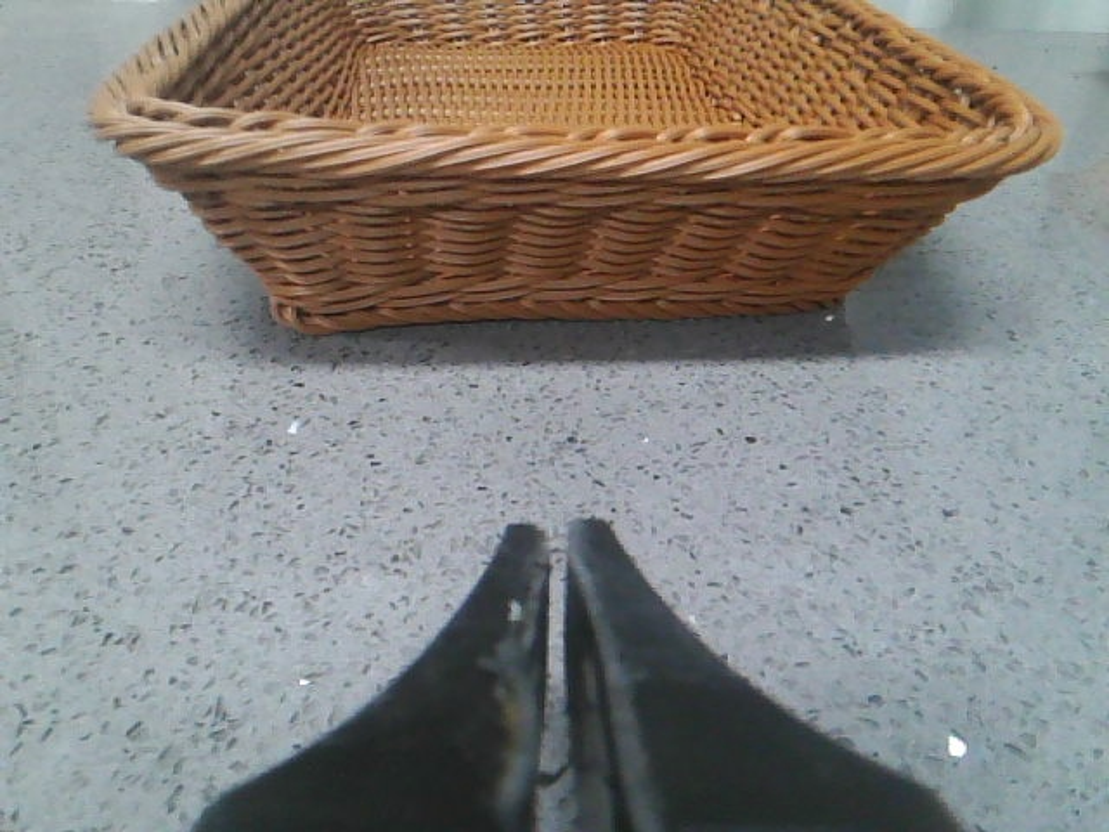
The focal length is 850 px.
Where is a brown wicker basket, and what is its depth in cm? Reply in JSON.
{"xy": [572, 227], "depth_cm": 21.4}
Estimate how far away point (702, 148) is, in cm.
19.7
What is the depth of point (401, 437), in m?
0.207
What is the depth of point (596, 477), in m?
0.198
